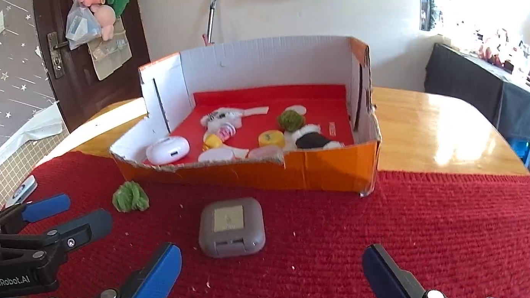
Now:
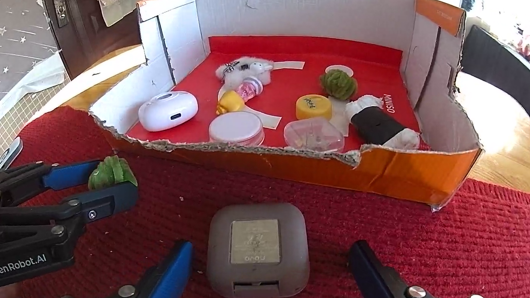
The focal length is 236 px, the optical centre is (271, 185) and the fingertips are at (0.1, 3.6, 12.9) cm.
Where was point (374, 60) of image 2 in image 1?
[324, 97]
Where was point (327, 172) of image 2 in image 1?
[272, 175]
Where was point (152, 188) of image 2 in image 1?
[160, 202]
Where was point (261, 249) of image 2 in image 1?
[232, 222]
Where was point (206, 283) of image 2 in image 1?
[199, 253]
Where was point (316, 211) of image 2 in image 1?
[271, 204]
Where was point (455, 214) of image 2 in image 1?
[382, 196]
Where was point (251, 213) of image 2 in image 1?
[226, 204]
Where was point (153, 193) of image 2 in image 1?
[160, 205]
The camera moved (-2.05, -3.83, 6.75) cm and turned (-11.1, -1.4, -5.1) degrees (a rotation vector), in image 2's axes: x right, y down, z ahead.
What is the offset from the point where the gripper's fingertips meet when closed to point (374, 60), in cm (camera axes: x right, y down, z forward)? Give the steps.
Match in image 1: (324, 97)
Lens distortion: too large to triangulate
Depth by eye ≈ 23.2 cm
Right of the camera ≈ 12.3 cm
Down from the camera ≈ -14.9 cm
From the fingertips = (right, down, depth) - fingertips = (12.3, -14.9, 23.2) - (0.1, 3.6, 12.9) = (12.2, -18.5, 10.3) cm
Between the fingers? no
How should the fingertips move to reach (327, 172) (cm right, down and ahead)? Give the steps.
Match in image 1: (272, 175)
Lens distortion: small
Corrected for the turn = (272, 175) rotated by (11.1, 1.4, 5.1) degrees = (281, 129)
Parallax in x = 281 - 327 = -46 px
Pixels from centre = 281 - 271 = 10 px
Depth = (focal length · move right - pixels from centre · move ahead) / parallax = (236 · (-2.05) - 10 · 6.75) / (-46) = (-483.8 - 67.5) / (-46) = -551.3 / (-46) = 12.0 cm
Right of the camera = (x - centre x) · depth / focal length = (327 - 271) · 12.0 / 236 = 2.8 cm
Down from the camera = (y - centre y) · depth / focal length = (172 - 185) · 12.0 / 236 = -0.7 cm
From the fingertips = (right, down, depth) - fingertips = (2.8, -0.7, 12.0) - (0.1, 3.6, 12.9) = (2.7, -4.3, -0.9) cm
Between the fingers? no
